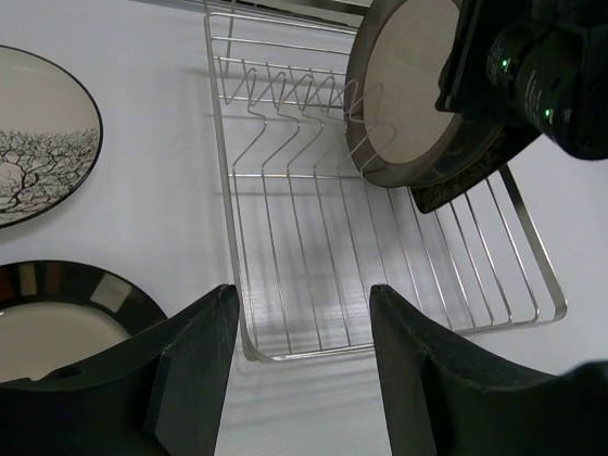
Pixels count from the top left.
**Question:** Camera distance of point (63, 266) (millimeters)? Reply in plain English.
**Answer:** From the lens, point (63, 266) is about 360 mm away.

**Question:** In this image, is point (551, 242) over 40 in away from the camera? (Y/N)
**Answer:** N

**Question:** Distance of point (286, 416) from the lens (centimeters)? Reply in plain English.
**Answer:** From the lens, point (286, 416) is about 37.6 cm away.

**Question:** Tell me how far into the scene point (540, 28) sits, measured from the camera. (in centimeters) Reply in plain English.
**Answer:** The camera sees point (540, 28) at a depth of 22.4 cm.

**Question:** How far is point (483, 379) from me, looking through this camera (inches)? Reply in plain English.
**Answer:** The camera is separated from point (483, 379) by 2.5 in.

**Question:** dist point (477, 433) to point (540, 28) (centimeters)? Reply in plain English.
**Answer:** The estimated distance from point (540, 28) to point (477, 433) is 24.1 cm.

